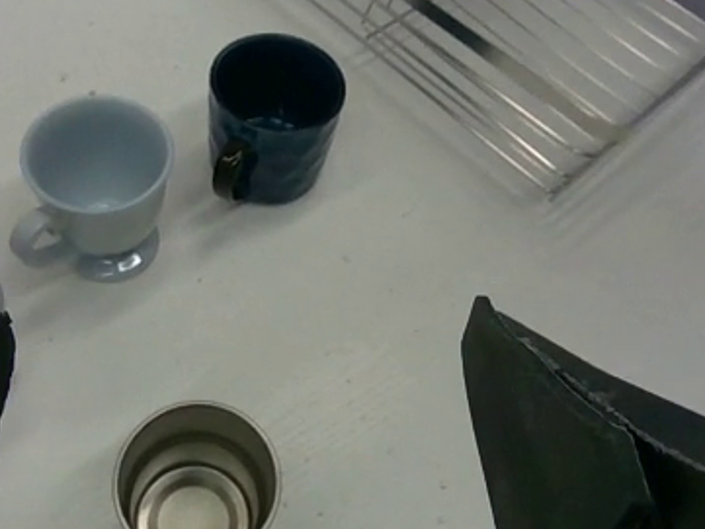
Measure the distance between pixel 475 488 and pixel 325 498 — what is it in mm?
90

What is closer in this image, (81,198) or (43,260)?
(43,260)

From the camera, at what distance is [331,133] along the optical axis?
496mm

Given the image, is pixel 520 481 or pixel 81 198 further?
pixel 81 198

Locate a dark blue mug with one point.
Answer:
(278, 118)

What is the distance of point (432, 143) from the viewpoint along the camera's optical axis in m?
0.596

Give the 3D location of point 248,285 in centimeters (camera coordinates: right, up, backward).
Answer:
(-6.9, -1.4, -49.9)

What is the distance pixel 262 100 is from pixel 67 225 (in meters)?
0.192

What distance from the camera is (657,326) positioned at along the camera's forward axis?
54.8cm

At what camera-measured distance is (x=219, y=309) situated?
1.591 feet

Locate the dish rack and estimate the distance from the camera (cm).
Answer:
(561, 10), 71.3 cm

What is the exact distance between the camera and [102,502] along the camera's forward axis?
410mm

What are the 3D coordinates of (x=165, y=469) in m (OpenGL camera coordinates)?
(-0.104, -0.114, -0.418)

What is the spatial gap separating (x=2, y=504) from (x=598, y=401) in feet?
1.266

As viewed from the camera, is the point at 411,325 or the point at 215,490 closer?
the point at 215,490

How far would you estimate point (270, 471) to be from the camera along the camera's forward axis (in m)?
0.372

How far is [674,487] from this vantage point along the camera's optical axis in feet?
0.271

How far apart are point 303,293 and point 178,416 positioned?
153 mm

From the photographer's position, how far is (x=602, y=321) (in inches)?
21.31
